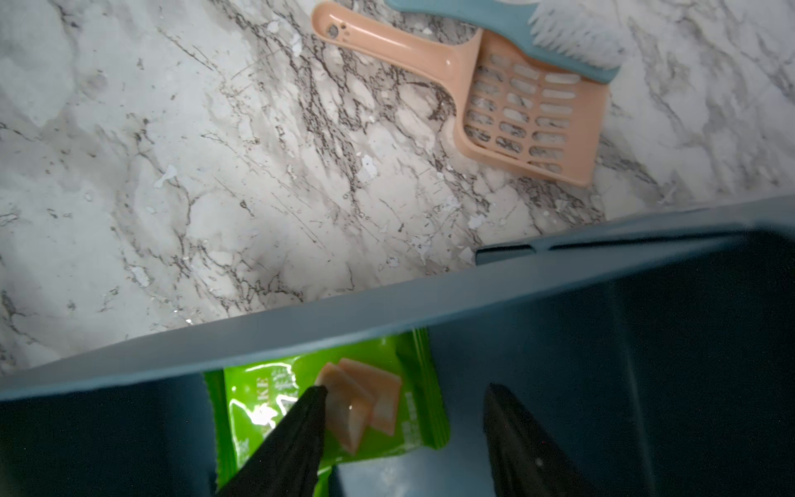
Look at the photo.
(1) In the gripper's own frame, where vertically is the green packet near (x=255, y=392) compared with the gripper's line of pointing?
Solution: up 0.4 cm
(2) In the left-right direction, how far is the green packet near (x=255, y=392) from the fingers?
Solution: left 5.0 cm
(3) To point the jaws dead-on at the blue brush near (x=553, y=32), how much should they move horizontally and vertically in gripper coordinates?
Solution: right 9.2 cm; up 12.2 cm
